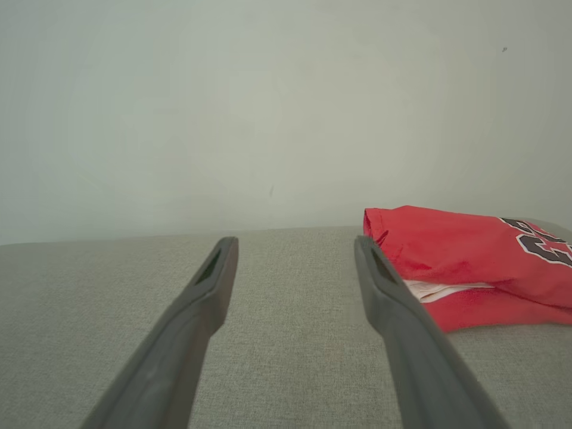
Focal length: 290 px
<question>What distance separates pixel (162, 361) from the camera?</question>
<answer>I'd say 2.5 inches.</answer>
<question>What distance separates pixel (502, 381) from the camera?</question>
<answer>I'd say 7.3 inches.</answer>
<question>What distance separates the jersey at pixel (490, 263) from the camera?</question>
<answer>I'd say 9.1 inches.</answer>
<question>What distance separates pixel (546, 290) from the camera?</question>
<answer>I'd say 8.6 inches.</answer>
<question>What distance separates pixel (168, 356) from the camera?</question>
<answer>I'd say 2.6 inches.</answer>
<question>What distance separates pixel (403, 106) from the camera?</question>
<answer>I'd say 17.2 inches.</answer>
